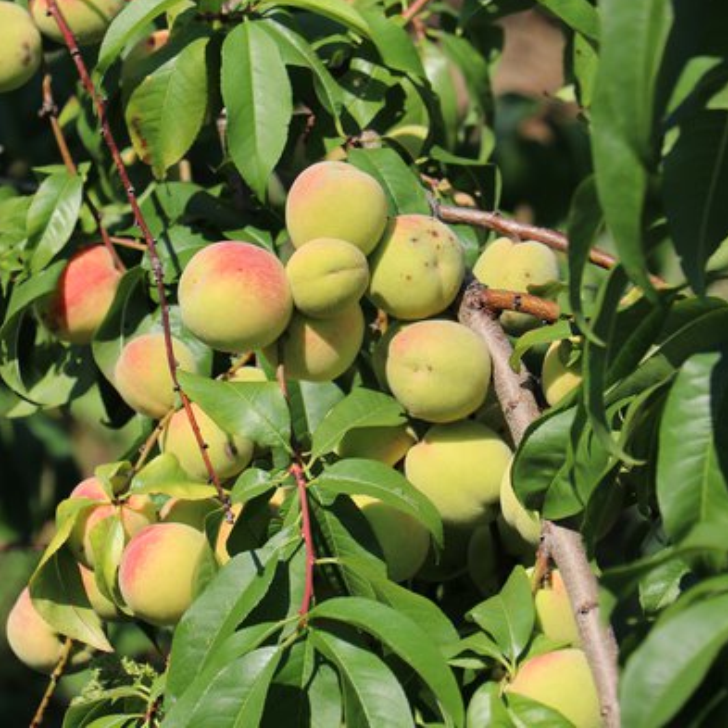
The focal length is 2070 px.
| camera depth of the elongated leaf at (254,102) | 1.06 m |
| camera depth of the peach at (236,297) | 1.00 m |
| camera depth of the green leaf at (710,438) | 0.83 m |
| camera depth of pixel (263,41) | 1.07 m |
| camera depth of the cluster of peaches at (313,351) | 1.03 m |
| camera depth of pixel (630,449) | 0.90 m |
